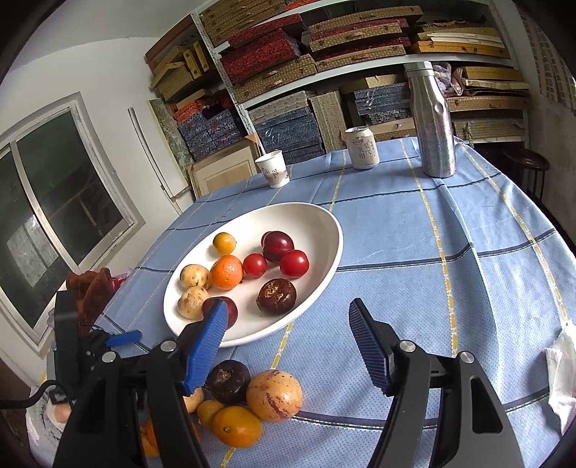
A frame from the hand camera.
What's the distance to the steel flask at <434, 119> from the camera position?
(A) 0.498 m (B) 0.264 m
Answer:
B
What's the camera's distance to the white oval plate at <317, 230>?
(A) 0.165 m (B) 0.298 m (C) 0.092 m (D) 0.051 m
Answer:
B
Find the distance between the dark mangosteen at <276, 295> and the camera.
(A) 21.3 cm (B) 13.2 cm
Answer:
A
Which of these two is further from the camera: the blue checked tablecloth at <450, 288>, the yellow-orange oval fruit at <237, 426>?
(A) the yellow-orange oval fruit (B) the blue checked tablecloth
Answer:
B
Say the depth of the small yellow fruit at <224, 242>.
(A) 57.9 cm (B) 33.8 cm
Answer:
B
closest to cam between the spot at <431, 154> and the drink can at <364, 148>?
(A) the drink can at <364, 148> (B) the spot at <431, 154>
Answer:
B
